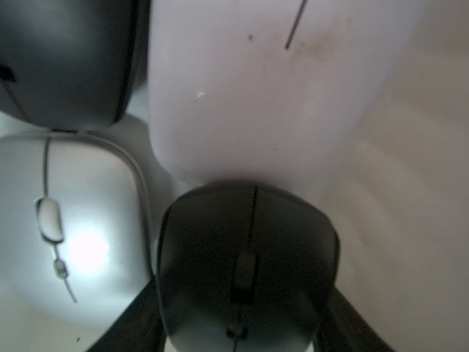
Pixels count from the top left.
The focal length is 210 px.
**From where the fingers are now, what move reaches the silver mouse at pixel [57, 222]? Give all three directions.
1. right 6 cm / up 4 cm / back 1 cm
2. left 6 cm / up 4 cm / back 1 cm
3. right 6 cm / down 4 cm / back 1 cm
4. left 6 cm / down 4 cm / back 1 cm**
2.

